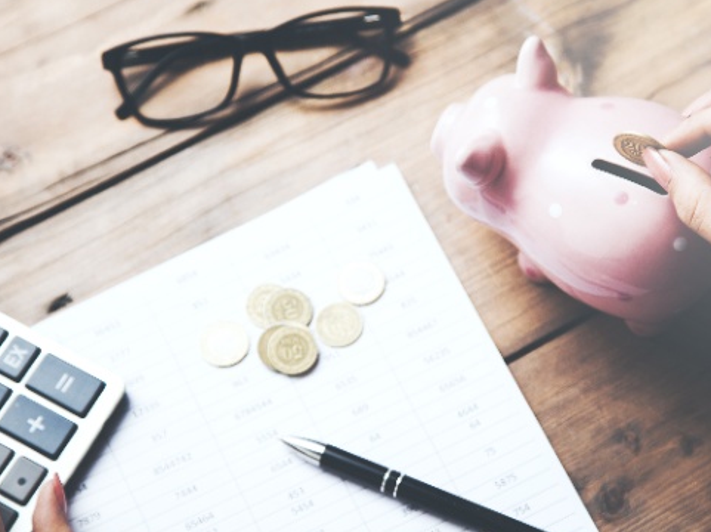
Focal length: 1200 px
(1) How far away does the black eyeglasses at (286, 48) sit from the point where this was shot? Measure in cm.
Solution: Depth: 56.0cm.
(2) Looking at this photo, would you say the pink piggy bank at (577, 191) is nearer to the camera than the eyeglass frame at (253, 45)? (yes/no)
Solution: Yes.
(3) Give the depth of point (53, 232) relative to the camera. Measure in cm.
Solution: About 54.2cm.
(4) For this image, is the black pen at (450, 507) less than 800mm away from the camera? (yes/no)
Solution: Yes.
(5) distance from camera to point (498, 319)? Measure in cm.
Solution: I'd estimate 52.9cm.
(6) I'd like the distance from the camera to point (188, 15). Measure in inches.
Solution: I'd say 22.4in.
